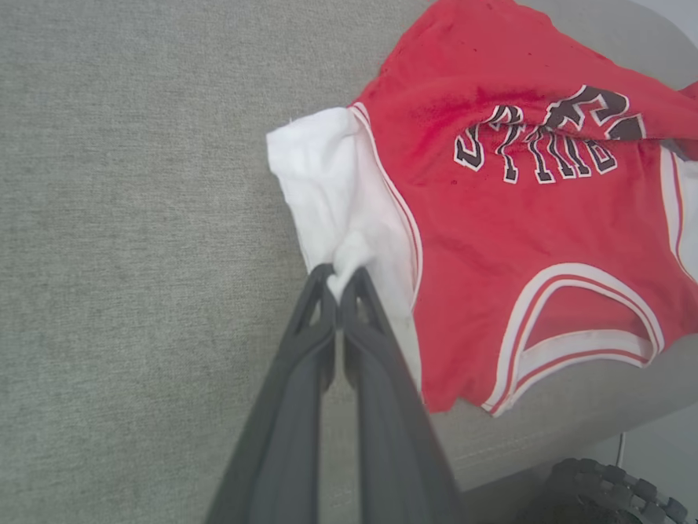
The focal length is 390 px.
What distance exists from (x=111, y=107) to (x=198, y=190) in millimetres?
68

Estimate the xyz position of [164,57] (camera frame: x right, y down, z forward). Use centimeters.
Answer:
(-11.2, -12.4, 22.6)

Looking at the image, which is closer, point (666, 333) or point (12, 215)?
point (12, 215)

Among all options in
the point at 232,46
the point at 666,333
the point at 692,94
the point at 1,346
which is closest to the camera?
the point at 1,346

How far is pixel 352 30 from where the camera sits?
0.929 feet

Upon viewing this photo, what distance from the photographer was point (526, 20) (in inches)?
12.82

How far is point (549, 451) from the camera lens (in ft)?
0.818

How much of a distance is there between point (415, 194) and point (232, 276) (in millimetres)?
116

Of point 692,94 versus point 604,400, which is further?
point 692,94

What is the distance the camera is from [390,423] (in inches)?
2.46

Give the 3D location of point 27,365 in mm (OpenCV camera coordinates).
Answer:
(-137, 44, 162)

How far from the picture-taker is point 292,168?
0.165 meters

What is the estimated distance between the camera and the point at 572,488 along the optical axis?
0.489 meters

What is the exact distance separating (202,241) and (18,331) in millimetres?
86

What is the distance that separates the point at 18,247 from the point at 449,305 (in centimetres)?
21.8

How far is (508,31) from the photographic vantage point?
311 millimetres

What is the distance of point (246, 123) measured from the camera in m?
0.225

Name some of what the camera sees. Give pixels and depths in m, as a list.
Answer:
- dark ribbed wheel (605, 500): 0.441 m
- white sleeve (323, 173): 0.166 m
